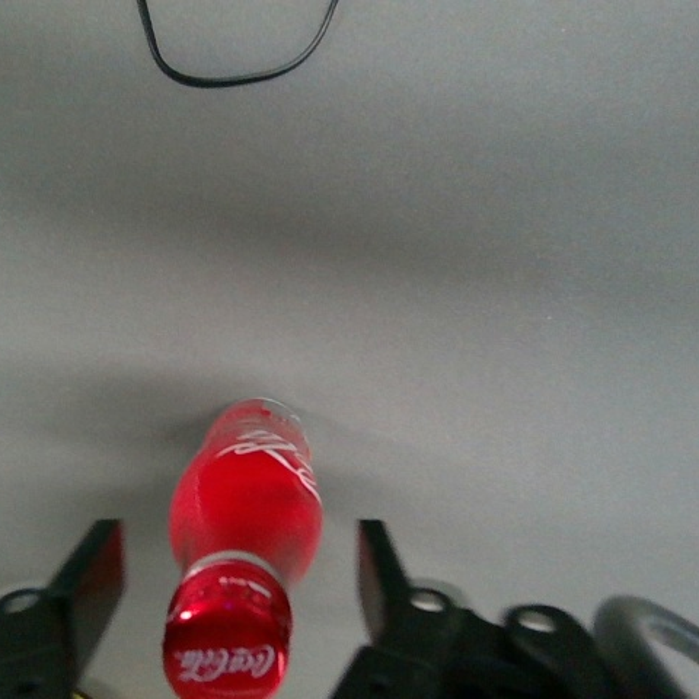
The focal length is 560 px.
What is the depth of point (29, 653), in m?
0.090
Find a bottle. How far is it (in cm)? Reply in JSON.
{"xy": [246, 506], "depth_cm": 15.1}
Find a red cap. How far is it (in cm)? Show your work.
Pixel: (229, 622)
Opposite edges: (166, 629), (290, 629)
Apparent size = 290 − 166 = 124 px
True size ≈ 2.5 cm
Distance from the camera = focal length × true size / apparent size = 560 × 2.5 / 124 = 11.3 cm
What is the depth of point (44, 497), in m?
0.292
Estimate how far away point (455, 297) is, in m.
0.285
